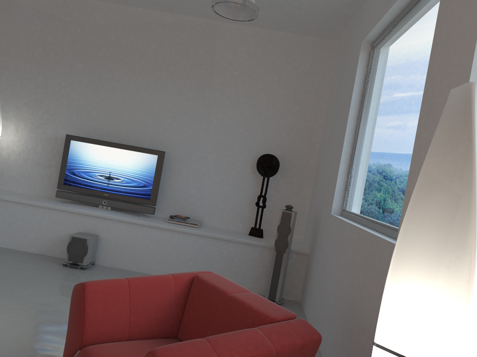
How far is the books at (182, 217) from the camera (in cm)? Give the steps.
Endpoints: (173, 215), (190, 218)
Actual span ≈ 22.7 cm
Apparent span = √((190 - 173)² + (218 - 215)²) = 17 px
Focal length ≈ 410 px
Depth = focal length × actual span / apparent span = 410 × 22.7 / 17 = 547.5 cm
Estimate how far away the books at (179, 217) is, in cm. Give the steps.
Endpoints: (169, 216), (187, 217)
Actual span ≈ 24.3 cm
Apparent span = √((187 - 169)² + (217 - 216)²) = 18 px
Depth = focal length × actual span / apparent span = 410 × 24.3 / 18 = 553.5 cm
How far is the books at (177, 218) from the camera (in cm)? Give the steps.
Endpoints: (169, 217), (186, 219)
Actual span ≈ 23.4 cm
Apparent span = √((186 - 169)² + (219 - 217)²) = 17 px
Depth = focal length × actual span / apparent span = 410 × 23.4 / 17 = 564.4 cm
